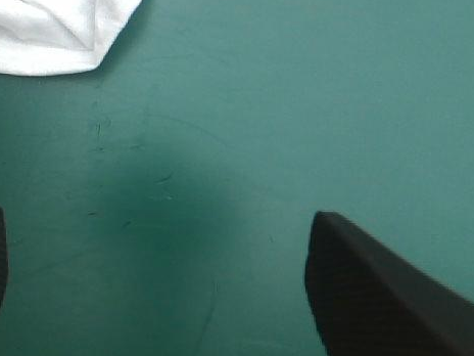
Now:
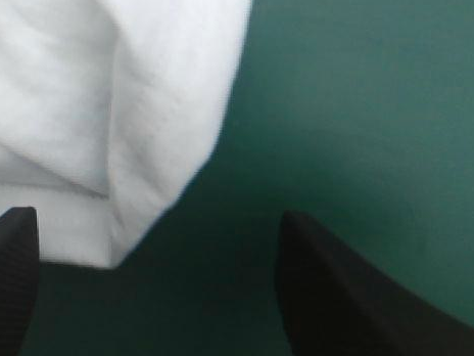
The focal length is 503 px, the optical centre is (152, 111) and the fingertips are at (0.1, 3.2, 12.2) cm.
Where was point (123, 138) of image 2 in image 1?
[102, 2]
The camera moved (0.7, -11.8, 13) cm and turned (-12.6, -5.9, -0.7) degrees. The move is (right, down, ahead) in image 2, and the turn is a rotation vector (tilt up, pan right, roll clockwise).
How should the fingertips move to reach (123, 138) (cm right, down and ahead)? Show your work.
In image 1: (102, 2)
Lens distortion: small
Without the rotation = (102, 2) rotated by (12.6, 5.9, 0.7) degrees = (154, -121)
Disparity in y = -121 - 138 = -259 px
Pixels from centre = -121 - 111 = -232 px
Depth = (focal length * move down - pixels from centre * move ahead) / disparity = (503 * (-11.8) - (-232) * 13) / (-259) = (-5935.4 - (-3016)) / (-259) = -2919.4 / (-259) = 11.3 cm
Right of the camera = (x - centre x) * depth / focal length = (123 - 152) * 11.3 / 503 = -0.7 cm
Down from the camera = (y - centre y) * depth / focal length = (138 - 111) * 11.3 / 503 = 0.6 cm
From the fingertips = (right, down, depth) - fingertips = (-0.7, 0.6, 11.3) - (0.1, 3.2, 12.2) = (-0.8, -2.6, -0.9) cm
Is that point where the fingertips would close? no
